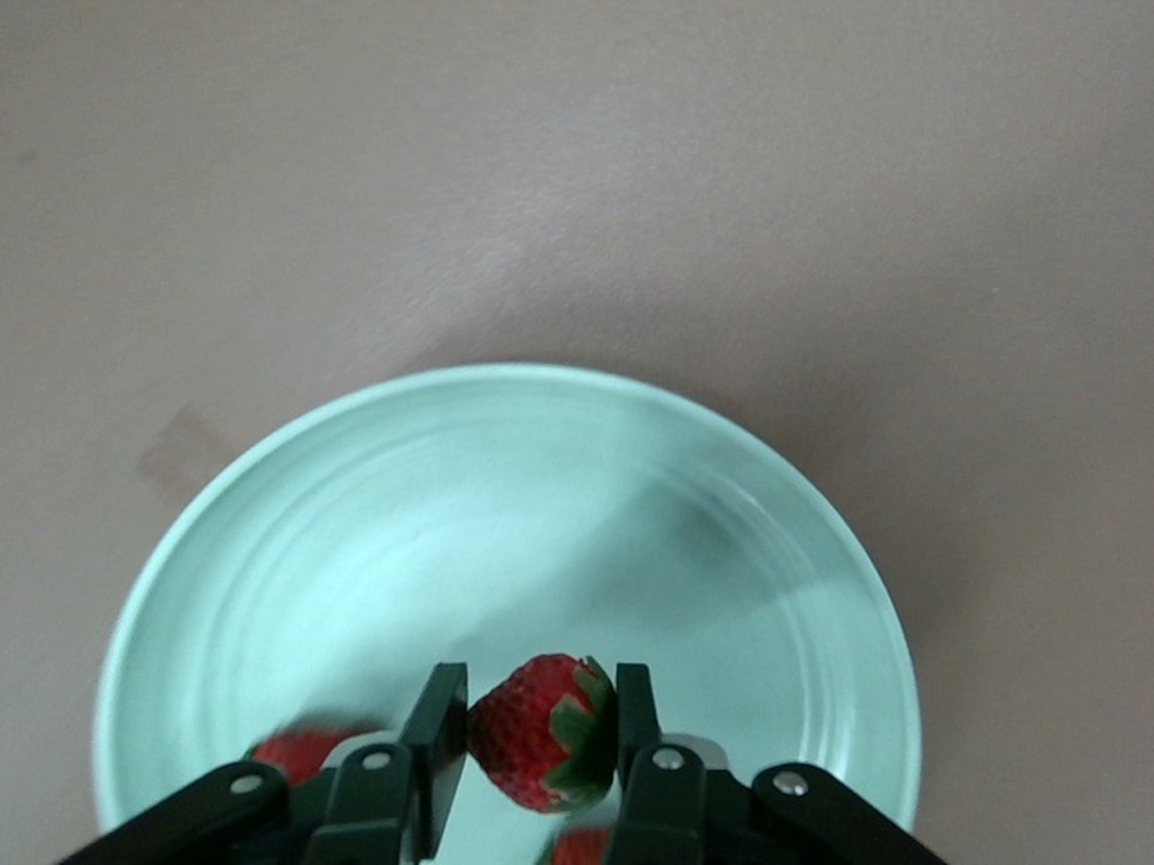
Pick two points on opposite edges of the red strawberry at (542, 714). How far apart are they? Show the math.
Physical size ≈ 3.1 cm
Endpoints: (542, 655), (542, 811)
Size in pixels = 811 − 655 = 156 px
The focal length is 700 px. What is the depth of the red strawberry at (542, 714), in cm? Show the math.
Distance = focal length × physical size ÷ size in pixels = 700 × 3.1 ÷ 156 = 13.9 cm
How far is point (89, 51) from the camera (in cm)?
16.8
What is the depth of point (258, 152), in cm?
17.2
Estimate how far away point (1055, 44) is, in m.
0.17
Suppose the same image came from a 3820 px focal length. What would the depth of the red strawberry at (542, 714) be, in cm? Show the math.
Distance = focal length × physical size ÷ size in pixels = 3820 × 3.1 ÷ 156 = 75.9 cm
